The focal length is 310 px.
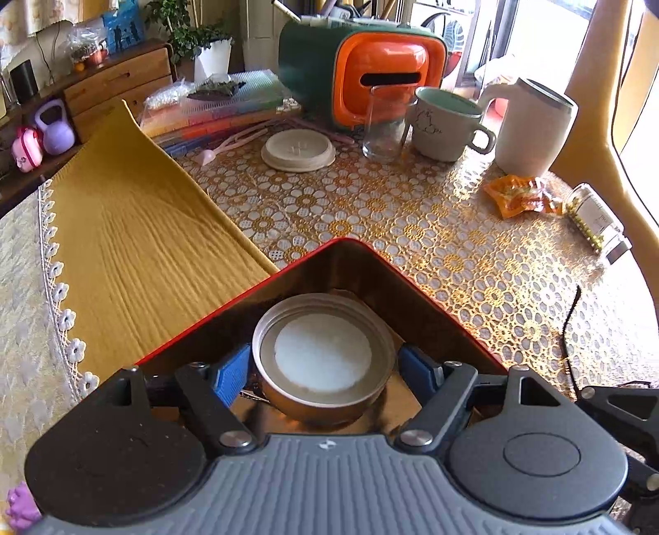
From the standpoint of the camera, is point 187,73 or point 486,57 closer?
point 187,73

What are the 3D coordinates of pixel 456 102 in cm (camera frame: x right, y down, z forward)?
(17.0, -22.4, 33.2)

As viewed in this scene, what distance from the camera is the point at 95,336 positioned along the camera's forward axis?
0.189m

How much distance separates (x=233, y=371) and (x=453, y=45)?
2.217 metres

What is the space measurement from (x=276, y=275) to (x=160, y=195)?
21.0 centimetres

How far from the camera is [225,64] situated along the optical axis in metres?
1.222

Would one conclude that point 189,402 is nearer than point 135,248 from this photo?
Yes

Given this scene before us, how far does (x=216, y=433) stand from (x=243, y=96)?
1.248ft

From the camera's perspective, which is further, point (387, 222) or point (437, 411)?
point (387, 222)

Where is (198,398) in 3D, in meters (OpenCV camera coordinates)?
(-0.034, 0.034, 0.073)

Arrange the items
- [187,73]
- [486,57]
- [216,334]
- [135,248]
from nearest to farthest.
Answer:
[216,334]
[135,248]
[187,73]
[486,57]

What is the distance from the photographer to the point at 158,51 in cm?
93.2

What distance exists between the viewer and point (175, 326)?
0.664 ft

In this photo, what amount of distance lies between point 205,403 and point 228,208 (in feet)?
0.776

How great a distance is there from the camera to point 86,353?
179mm

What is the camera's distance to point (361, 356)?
14.0cm

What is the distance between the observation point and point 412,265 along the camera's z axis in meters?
0.251

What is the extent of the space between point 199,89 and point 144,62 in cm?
110.9

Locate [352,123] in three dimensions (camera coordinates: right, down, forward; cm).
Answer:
(3.1, -18.0, 33.6)

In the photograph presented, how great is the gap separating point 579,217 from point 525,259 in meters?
0.137

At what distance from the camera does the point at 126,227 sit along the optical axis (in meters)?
0.256

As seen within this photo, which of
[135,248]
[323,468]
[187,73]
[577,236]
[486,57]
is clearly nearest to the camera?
[323,468]

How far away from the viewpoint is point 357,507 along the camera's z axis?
42mm
